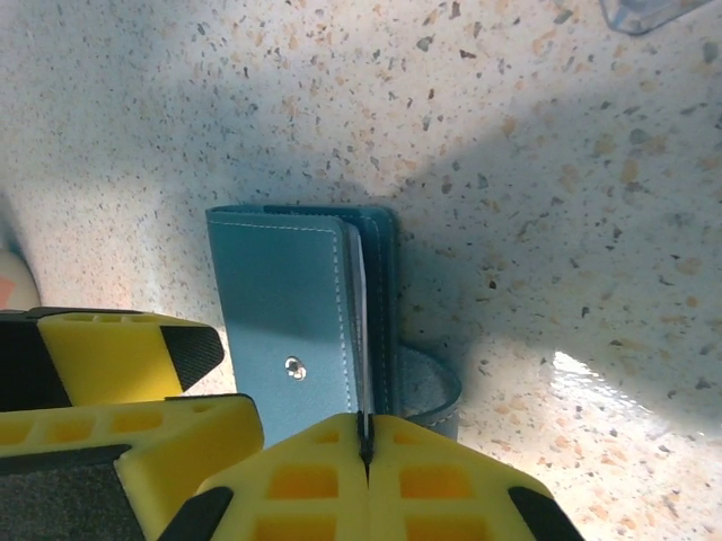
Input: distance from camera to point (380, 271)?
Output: 12.2 cm
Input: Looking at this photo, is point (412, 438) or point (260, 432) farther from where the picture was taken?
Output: point (260, 432)
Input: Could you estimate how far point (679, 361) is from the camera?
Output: 8.8 cm
